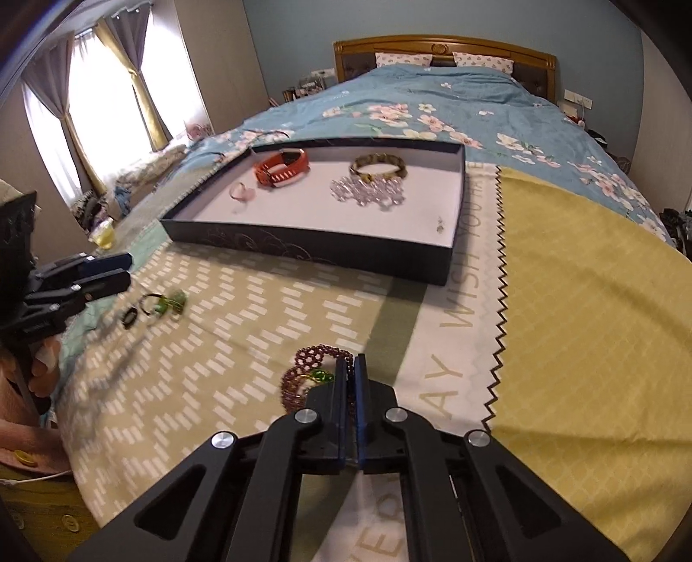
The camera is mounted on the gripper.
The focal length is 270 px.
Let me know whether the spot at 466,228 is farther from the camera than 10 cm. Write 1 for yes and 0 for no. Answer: 1
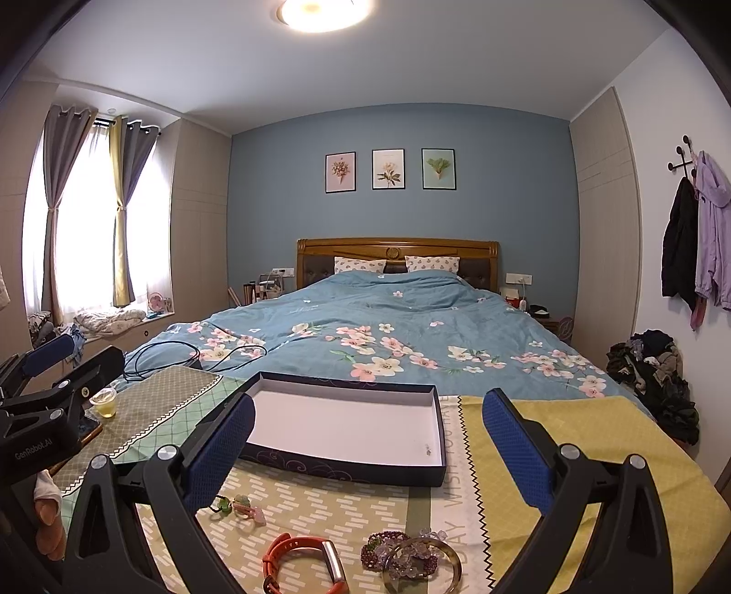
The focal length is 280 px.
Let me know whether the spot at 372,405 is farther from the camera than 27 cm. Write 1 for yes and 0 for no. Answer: 1
